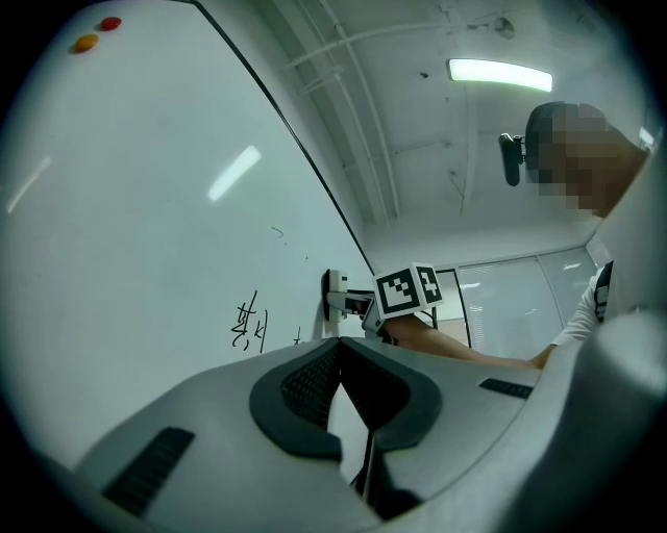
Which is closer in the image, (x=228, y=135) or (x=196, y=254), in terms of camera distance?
(x=196, y=254)

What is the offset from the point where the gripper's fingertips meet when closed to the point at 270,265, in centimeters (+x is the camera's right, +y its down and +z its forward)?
(-9.8, -5.1, 10.3)

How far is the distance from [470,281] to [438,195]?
57.34 inches

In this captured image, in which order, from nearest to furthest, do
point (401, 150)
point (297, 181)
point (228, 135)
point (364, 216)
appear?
point (228, 135), point (297, 181), point (401, 150), point (364, 216)

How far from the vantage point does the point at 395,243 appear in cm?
236.5

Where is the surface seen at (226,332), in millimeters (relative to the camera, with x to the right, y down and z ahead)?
(-114, 72, 140)

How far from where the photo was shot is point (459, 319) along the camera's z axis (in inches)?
62.01

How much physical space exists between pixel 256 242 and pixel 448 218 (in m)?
2.868

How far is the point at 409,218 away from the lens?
2.461 metres

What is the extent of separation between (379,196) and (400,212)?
784 millimetres

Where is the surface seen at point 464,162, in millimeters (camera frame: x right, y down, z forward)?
(1871, -1469, 1647)

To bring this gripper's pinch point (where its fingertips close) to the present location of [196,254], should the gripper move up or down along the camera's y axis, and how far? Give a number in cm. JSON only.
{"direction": "up", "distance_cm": 6.3}

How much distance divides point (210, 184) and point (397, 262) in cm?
233.3

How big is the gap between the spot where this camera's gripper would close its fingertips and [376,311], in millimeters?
129

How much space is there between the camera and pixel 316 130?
1.354m

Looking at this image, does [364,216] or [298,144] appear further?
[364,216]

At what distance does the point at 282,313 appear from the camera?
219 mm

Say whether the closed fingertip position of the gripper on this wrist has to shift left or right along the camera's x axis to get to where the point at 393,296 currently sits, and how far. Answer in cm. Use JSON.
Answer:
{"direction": "right", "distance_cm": 7.3}

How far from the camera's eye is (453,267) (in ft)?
5.712

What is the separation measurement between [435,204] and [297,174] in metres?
2.849

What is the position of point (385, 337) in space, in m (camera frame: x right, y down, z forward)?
(0.079, 0.114, 0.226)

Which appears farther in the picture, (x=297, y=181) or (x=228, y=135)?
(x=297, y=181)

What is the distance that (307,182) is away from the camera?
1.103 ft

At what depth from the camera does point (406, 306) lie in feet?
0.630

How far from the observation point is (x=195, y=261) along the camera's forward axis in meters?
0.124

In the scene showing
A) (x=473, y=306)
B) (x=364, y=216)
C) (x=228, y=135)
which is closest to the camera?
(x=228, y=135)

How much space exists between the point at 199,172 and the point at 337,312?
0.319 meters
